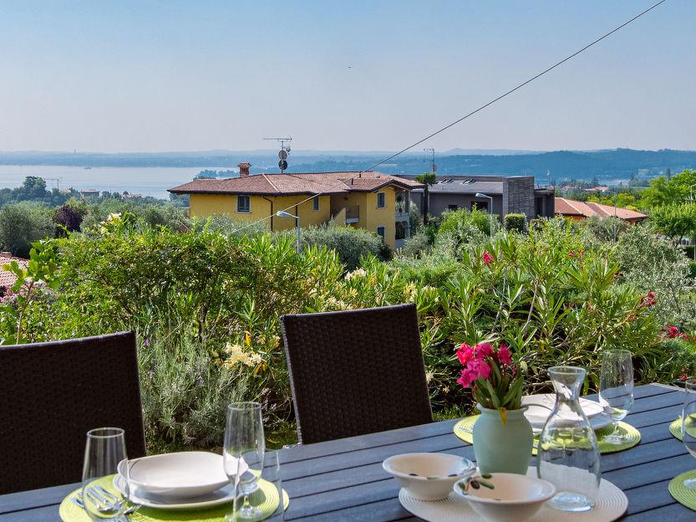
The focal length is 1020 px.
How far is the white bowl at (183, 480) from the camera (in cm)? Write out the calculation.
Edges: (128, 482), (226, 470)
True size ≈ 16.7 cm
Apparent size = √((226 − 128)² + (482 − 470)²) = 99 px
Distance from the camera = focal length × true size ÷ apparent size = 1020 × 16.7 ÷ 99 = 172.1 cm
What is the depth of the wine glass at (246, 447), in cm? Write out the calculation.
Edges: (241, 401), (245, 480)
True size ≈ 10.8 cm
Apparent size = √((245 − 241)² + (480 − 401)²) = 79 px
Distance from the camera = focal length × true size ÷ apparent size = 1020 × 10.8 ÷ 79 = 139.4 cm
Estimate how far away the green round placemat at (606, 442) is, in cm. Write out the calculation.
Edges: (451, 430), (641, 439)
True size ≈ 38.7 cm
Apparent size = √((641 − 451)² + (439 − 430)²) = 190 px
Distance from the camera = focal length × true size ÷ apparent size = 1020 × 38.7 ÷ 190 = 207.8 cm
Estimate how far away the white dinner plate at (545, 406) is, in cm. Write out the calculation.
Edges: (524, 413), (606, 410)
True size ≈ 17.4 cm
Apparent size = √((606 − 524)² + (413 − 410)²) = 82 px
Distance from the camera = focal length × true size ÷ apparent size = 1020 × 17.4 ÷ 82 = 216.4 cm
